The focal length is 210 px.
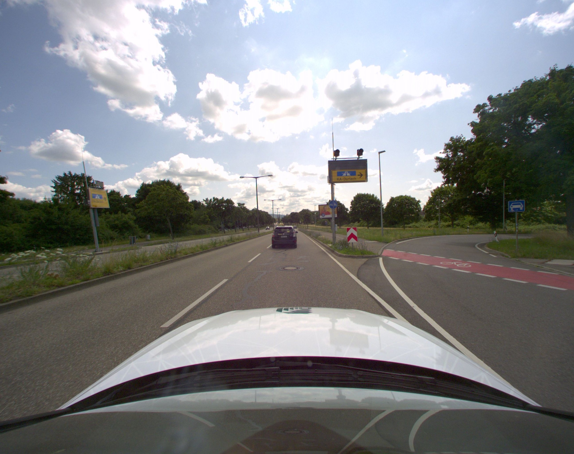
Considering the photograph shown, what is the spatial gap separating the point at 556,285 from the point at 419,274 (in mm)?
3180

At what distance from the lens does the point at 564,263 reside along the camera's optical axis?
8967mm

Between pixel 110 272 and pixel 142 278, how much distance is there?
0.93 meters

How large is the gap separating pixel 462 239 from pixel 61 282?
2973 cm

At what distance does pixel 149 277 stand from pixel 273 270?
12.8 ft

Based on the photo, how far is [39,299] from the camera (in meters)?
4.57

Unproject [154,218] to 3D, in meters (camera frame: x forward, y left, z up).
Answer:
(41.19, 26.20, 1.29)

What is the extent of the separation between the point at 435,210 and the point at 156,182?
66711 mm

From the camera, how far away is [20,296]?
4.41 metres

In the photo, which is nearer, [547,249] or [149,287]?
[149,287]

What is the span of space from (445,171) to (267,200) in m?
53.7

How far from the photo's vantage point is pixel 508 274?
23.0 ft

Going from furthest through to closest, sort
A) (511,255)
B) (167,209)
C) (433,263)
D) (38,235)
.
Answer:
1. (167,209)
2. (38,235)
3. (511,255)
4. (433,263)

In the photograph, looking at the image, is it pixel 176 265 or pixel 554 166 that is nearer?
pixel 176 265

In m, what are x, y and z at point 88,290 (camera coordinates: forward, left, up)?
(5.49, 5.17, -1.62)

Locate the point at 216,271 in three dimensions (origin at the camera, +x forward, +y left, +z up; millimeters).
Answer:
(7542, 2611, -1578)

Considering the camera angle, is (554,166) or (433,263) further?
(554,166)

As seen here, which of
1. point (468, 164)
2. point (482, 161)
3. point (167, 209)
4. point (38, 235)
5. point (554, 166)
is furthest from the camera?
point (167, 209)

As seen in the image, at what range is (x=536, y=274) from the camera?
719cm

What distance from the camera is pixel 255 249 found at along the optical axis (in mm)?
14564

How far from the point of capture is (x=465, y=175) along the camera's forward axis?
743 inches

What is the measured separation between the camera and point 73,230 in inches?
1051

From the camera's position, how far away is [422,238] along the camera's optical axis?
23262 millimetres
